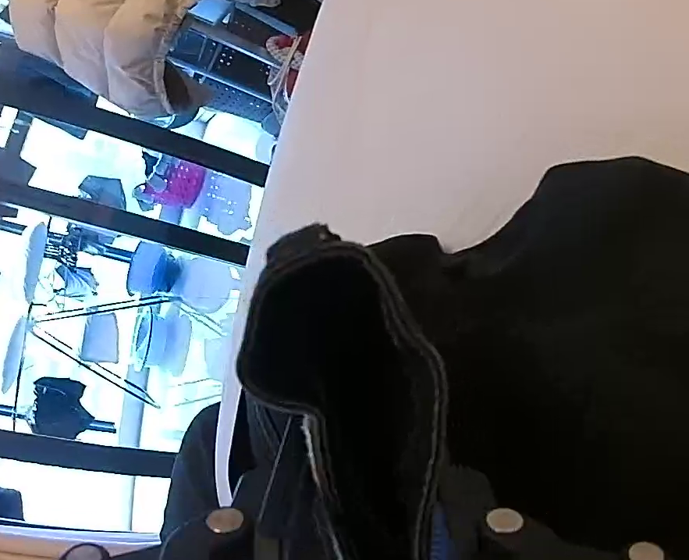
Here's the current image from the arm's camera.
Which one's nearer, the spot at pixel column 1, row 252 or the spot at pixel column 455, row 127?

The spot at pixel column 455, row 127

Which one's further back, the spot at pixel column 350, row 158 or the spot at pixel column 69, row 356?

The spot at pixel column 69, row 356

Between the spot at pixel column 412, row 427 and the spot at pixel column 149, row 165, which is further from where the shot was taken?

The spot at pixel column 149, row 165

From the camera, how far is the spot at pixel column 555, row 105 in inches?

8.7 in

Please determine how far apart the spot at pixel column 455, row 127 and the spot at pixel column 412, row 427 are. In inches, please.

9.1 in

